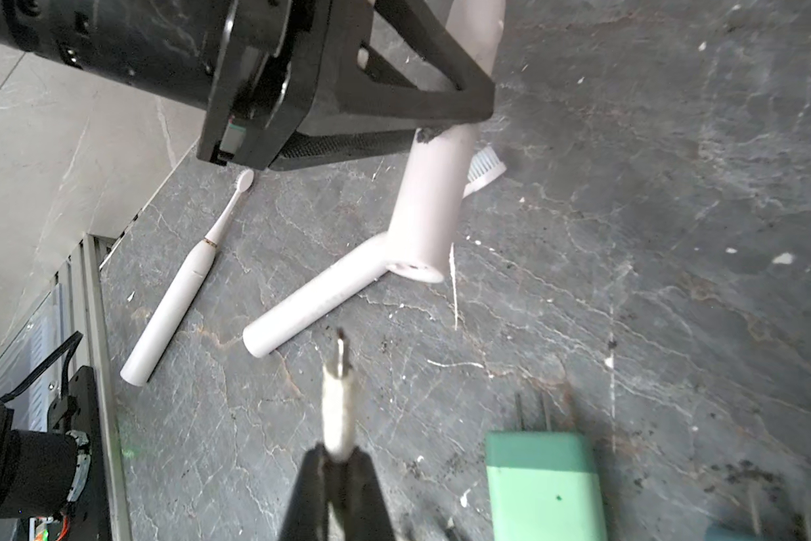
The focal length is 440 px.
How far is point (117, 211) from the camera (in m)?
0.636
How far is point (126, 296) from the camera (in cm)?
49.6
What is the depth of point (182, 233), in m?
0.478
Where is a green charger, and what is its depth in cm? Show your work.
Location: (542, 469)
Edges: (489, 493), (598, 480)
Apparent size = √((598 − 489)² + (493 − 480)²) = 110 px
True size ≈ 4.3 cm
Distance from the camera = focal length × true size / apparent size = 440 × 4.3 / 110 = 17.2 cm
